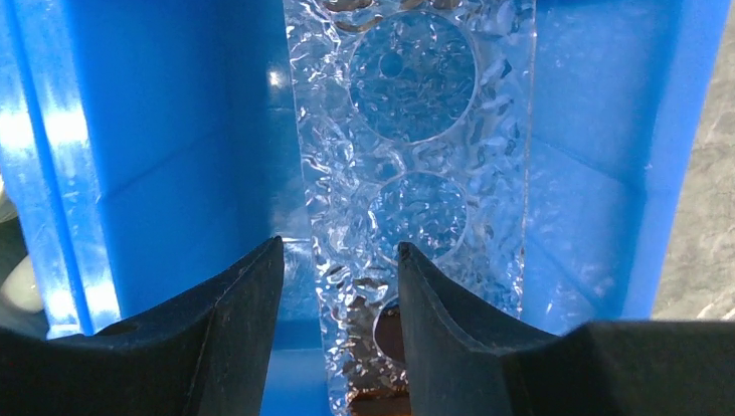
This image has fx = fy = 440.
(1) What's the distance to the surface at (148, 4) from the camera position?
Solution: About 12.2 centimeters.
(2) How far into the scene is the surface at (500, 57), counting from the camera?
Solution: About 13.2 centimeters.
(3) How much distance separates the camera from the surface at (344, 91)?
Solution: About 13.3 centimeters.
